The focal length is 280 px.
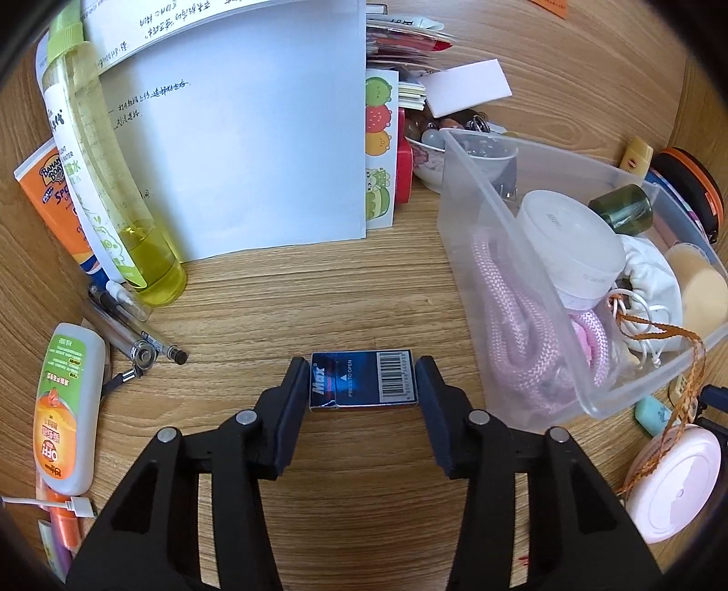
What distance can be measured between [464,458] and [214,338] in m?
0.134

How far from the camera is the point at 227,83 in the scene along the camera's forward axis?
97 mm

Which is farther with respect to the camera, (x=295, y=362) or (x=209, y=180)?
(x=209, y=180)

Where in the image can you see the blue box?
[363, 381]

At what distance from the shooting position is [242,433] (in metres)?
0.067

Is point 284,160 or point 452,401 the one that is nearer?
point 452,401

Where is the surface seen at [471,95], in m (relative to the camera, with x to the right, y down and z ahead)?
(0.078, -0.145, 0.155)

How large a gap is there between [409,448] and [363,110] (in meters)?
0.162

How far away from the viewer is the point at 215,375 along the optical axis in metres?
0.124

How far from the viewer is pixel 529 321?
79 mm

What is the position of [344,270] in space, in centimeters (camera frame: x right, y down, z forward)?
(-1.2, -1.4, 16.8)

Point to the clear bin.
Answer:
(537, 291)

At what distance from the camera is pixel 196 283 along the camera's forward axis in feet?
0.536

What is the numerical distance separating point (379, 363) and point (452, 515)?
76 millimetres

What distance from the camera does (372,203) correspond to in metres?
0.176

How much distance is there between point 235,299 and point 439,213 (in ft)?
0.467

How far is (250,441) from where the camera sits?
0.222 ft

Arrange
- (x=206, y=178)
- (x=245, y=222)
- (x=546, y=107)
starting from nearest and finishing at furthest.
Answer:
(x=206, y=178) < (x=245, y=222) < (x=546, y=107)

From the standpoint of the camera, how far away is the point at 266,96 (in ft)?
0.351
